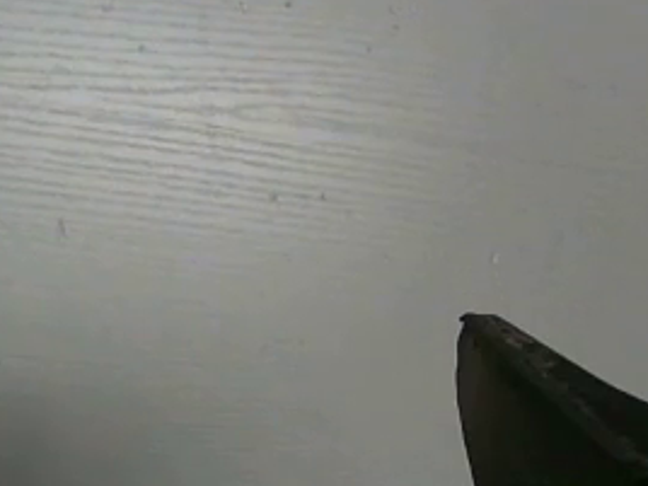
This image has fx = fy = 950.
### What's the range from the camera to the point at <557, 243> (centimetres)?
About 39.0 cm.

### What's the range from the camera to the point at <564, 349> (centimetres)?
About 39.1 cm.

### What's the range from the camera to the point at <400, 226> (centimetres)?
About 37.0 cm.

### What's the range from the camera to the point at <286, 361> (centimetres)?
About 35.7 cm.

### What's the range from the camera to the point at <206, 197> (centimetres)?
About 34.9 cm.

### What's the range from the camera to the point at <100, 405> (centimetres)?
About 33.7 cm.

